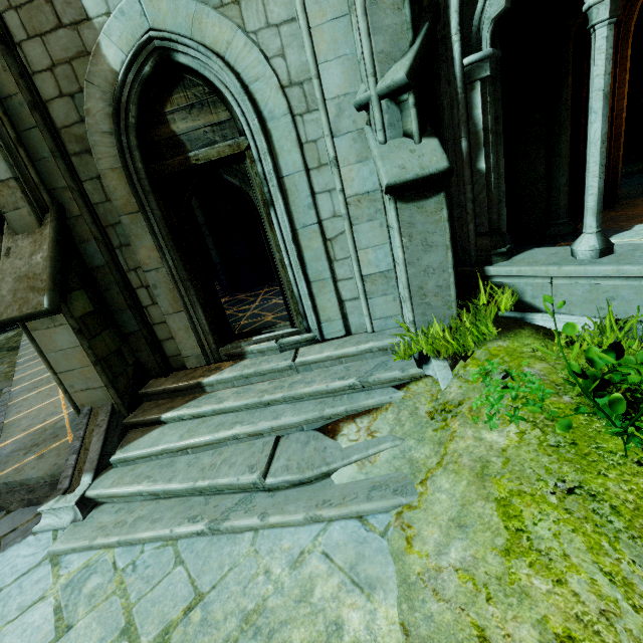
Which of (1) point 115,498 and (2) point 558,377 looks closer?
(2) point 558,377

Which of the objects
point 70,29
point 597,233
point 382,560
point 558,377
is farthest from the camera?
point 70,29

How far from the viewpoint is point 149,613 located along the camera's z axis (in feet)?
8.53

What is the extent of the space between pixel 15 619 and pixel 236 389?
282cm

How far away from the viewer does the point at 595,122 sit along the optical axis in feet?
9.62

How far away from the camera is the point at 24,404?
6.66m

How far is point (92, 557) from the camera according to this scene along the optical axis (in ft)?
10.5

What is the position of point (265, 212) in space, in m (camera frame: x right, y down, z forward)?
(-0.73, -1.43, 4.20)

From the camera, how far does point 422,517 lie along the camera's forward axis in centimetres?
266

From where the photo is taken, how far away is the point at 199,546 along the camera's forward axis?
9.94 ft

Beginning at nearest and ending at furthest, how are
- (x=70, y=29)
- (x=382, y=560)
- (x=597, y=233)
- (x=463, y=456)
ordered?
(x=382, y=560) < (x=463, y=456) < (x=597, y=233) < (x=70, y=29)

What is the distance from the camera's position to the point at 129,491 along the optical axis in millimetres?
3645

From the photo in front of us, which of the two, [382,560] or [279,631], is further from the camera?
[382,560]

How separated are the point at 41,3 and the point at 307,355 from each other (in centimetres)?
492

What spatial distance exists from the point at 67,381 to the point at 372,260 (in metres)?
4.41

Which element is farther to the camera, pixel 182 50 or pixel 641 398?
pixel 182 50

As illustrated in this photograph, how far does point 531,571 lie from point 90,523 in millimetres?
4182

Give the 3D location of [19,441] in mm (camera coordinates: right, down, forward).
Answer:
(-4897, 1947, 5215)

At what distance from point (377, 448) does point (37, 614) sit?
11.0ft

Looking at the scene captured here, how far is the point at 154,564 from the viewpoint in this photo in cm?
298

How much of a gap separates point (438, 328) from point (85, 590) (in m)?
4.24

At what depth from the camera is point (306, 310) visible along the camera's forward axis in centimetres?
467

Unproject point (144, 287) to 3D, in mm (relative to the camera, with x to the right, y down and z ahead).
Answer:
(-2551, -484, 4625)
